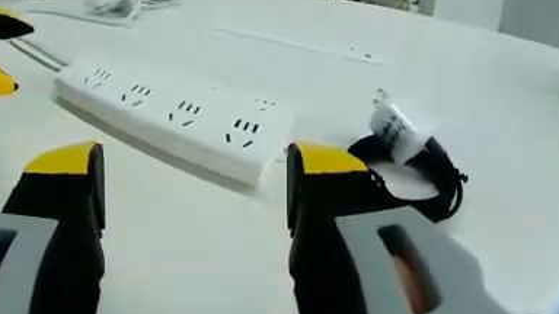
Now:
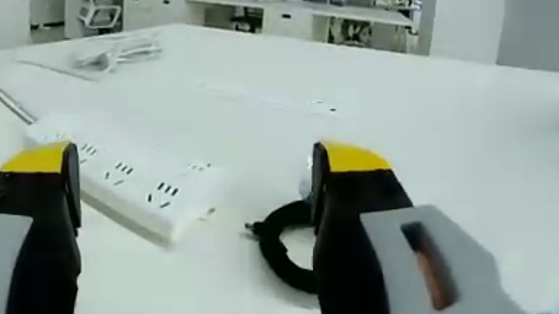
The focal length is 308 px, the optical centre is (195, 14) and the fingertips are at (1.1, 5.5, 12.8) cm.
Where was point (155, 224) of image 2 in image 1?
[232, 168]
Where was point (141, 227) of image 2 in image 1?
[218, 173]
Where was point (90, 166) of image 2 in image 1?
[147, 107]
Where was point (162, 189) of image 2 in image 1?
[240, 127]
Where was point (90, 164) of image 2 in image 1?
[147, 106]
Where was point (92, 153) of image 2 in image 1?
[146, 93]
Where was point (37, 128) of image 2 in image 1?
[69, 72]
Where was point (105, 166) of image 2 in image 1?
[165, 107]
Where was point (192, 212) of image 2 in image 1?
[275, 152]
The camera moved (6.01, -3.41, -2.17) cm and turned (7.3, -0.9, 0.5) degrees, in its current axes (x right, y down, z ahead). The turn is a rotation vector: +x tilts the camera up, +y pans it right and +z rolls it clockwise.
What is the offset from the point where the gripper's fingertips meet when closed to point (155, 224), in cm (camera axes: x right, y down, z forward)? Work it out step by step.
Same point in image 1: (232, 168)
Lens distortion: too large to triangulate
Depth by eye ≈ 18.1 cm
Right of the camera ≈ -2.9 cm
Down from the camera ≈ 15.1 cm
From the fingertips = (right, down, depth) - fingertips = (-2.9, 15.1, 18.1) - (1.1, 5.5, 12.8) = (-4.0, 9.6, 5.3) cm
Would closing now pinch that exact spot? no
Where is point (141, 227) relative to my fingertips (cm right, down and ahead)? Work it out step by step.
Same point in image 1: (218, 173)
Lens distortion: too large to triangulate
Depth by eye ≈ 18.6 cm
Right of the camera ≈ -4.0 cm
Down from the camera ≈ 15.9 cm
From the fingertips = (right, down, depth) - fingertips = (-4.0, 15.9, 18.6) - (1.1, 5.5, 12.8) = (-5.1, 10.4, 5.8) cm
Would closing now pinch that exact spot? no
